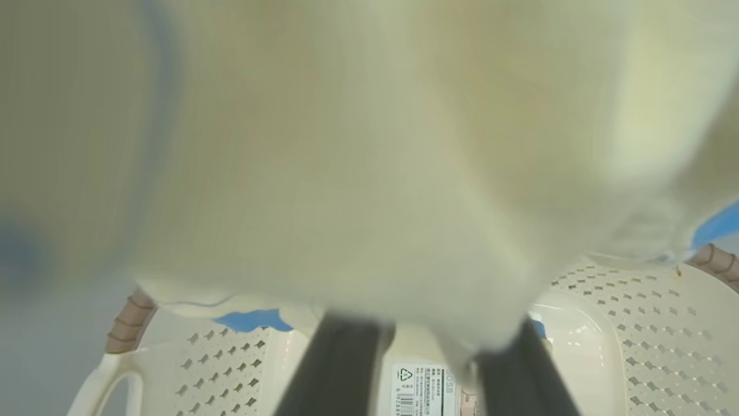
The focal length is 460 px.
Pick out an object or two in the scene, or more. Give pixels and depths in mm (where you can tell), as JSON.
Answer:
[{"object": "basket", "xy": [652, 336], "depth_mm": 249}, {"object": "clothes", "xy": [390, 65]}]

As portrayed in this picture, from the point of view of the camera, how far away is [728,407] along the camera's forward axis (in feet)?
0.668

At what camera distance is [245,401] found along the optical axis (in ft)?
0.891

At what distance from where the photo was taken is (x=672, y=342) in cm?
23.4

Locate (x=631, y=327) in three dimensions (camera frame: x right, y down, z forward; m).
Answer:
(0.155, 0.072, 0.265)

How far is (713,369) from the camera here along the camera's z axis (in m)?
0.210

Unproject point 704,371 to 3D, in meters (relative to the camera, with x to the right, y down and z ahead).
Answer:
(0.164, 0.082, 0.215)

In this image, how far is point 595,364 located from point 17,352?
0.401 metres

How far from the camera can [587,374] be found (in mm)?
301

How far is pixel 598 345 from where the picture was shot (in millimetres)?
299

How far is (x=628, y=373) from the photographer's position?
0.278 meters

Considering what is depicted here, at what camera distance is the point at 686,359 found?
0.227 m
